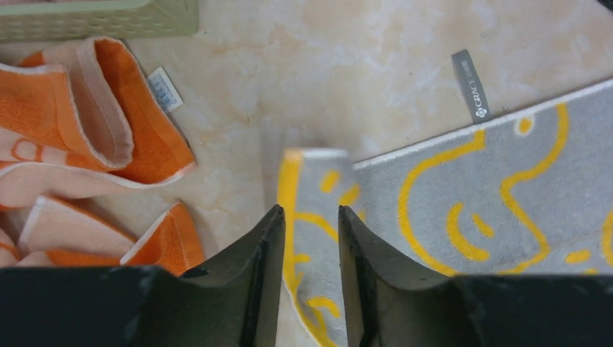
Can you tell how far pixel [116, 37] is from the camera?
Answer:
About 9.7in
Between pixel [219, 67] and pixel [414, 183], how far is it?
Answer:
About 7.4in
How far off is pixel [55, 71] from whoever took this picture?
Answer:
About 7.7in
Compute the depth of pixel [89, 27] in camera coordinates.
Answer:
About 8.5in
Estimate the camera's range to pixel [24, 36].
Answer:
About 9.3in
